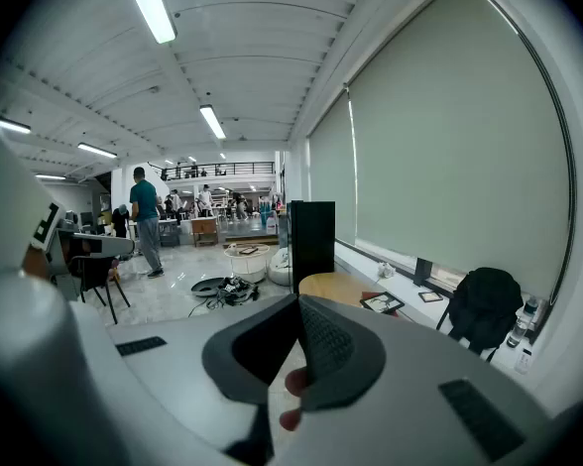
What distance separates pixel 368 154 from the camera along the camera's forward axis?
1.294 meters

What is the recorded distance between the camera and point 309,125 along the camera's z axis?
8.263 feet

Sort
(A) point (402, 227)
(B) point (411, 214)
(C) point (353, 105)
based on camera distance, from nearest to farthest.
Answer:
(B) point (411, 214) < (A) point (402, 227) < (C) point (353, 105)

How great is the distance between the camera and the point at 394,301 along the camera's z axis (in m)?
0.682

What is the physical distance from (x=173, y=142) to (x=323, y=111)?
385.8cm

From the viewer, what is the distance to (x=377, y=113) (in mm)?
1042

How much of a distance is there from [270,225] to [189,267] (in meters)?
2.312

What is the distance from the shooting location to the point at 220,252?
334.1cm

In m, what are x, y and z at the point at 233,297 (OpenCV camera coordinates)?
(-0.630, 0.706, 1.524)

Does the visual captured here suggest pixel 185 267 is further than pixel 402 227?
Yes

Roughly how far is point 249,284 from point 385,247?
1.551m

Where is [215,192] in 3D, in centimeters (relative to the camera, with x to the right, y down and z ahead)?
(-270.9, -140.2, 495.5)

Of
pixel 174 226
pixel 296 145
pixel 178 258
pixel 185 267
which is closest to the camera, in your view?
pixel 185 267

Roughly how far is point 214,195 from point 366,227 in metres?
5.106

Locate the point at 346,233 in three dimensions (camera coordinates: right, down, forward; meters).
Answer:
(0.728, 0.010, 1.912)

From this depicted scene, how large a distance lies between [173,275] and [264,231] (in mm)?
2739

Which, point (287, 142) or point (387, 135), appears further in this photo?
point (287, 142)

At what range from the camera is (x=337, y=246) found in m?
2.158

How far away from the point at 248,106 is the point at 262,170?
9.673ft

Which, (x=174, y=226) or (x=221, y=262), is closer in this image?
(x=221, y=262)

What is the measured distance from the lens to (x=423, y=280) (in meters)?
0.891

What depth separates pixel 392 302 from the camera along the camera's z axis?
26.60 inches

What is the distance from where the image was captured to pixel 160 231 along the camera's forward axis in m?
3.752
